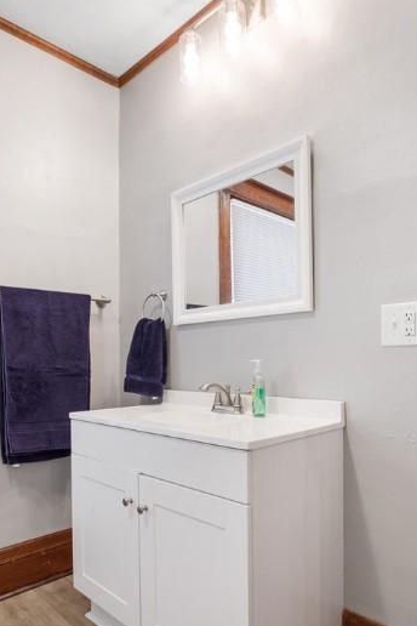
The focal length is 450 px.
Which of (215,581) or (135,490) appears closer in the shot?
(215,581)

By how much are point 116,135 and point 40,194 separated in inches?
22.0

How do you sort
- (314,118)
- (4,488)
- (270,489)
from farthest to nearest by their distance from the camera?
(4,488)
(314,118)
(270,489)

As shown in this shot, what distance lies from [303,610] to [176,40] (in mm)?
2231

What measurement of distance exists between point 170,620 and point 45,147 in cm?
197

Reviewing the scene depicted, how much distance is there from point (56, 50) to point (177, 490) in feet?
6.67

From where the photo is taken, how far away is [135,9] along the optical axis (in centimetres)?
198

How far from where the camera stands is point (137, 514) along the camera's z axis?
4.36 ft

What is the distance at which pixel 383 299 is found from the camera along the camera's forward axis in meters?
1.27

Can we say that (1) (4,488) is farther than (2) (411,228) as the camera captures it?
Yes

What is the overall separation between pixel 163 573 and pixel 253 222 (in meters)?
1.19

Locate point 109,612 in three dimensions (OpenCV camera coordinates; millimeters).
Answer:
(-328, 993, 1419)

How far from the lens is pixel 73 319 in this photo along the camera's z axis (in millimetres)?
2077

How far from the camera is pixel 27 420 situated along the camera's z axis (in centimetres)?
186

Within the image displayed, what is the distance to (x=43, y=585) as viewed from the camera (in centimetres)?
188

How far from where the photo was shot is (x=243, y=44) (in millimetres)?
1766

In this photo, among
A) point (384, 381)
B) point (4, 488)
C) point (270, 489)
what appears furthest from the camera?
point (4, 488)

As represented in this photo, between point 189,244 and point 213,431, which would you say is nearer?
point 213,431

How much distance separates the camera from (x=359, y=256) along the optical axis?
1.34 meters

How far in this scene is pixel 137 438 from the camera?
1.35 meters

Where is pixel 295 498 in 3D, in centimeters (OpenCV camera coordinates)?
(23, 48, 112)

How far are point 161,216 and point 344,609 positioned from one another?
170 centimetres

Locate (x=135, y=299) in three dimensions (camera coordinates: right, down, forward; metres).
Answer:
(-0.35, -0.06, 2.25)
